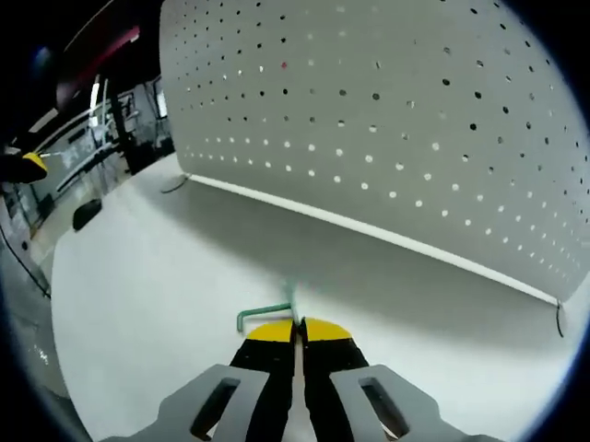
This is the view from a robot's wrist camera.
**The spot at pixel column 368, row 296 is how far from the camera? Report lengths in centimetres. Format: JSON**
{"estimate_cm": 13.5}

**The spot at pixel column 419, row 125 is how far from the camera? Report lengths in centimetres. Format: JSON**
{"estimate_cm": 10.6}

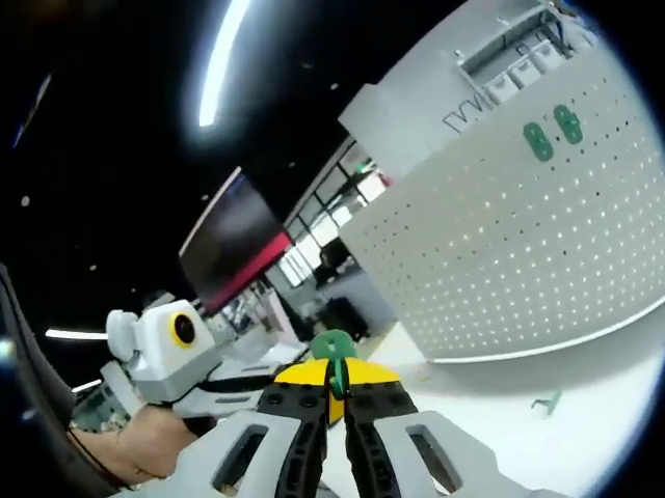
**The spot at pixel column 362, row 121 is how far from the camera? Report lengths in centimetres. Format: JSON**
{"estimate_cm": 258.6}

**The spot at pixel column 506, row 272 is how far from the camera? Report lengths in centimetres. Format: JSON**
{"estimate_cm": 23.8}

